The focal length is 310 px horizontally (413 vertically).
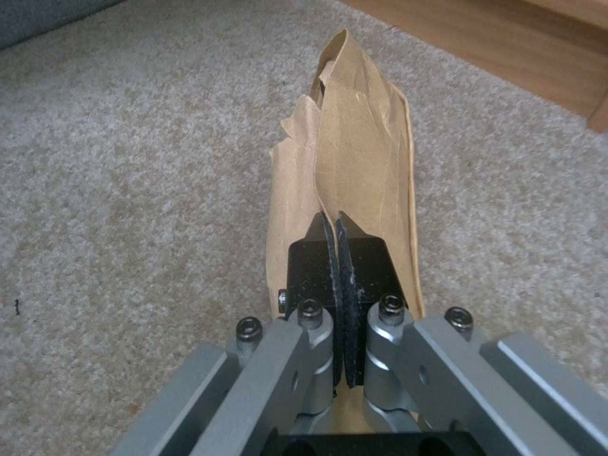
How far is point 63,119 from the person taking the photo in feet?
0.78

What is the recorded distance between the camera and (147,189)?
211 mm

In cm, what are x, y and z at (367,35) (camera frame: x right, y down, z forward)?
(7.3, -16.8, 35.5)

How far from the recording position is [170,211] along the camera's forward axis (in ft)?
0.67

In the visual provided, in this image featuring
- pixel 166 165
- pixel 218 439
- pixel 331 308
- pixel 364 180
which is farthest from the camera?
pixel 166 165

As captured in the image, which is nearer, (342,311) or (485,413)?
(485,413)

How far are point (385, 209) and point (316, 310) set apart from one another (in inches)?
3.13

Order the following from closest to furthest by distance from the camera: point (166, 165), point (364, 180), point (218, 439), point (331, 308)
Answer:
point (218, 439), point (331, 308), point (364, 180), point (166, 165)

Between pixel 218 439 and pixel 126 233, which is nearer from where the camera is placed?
pixel 218 439

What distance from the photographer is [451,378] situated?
0.07 metres

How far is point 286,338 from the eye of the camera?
0.258 ft

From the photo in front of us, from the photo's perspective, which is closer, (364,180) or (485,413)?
(485,413)

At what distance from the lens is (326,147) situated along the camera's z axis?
5.94 inches

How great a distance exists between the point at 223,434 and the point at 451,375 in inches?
1.91

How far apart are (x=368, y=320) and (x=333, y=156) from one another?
0.251 feet

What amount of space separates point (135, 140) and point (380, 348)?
219mm

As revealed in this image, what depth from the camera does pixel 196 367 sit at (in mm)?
75

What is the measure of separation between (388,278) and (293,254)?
0.116 ft

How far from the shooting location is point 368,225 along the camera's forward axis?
15.0 centimetres

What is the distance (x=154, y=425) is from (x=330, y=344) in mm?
48

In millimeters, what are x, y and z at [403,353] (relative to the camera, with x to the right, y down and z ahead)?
(27, 26, 84)

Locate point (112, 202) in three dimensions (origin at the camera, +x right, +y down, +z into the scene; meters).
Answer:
(-0.127, -0.013, 0.203)

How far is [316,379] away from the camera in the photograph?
0.09 m
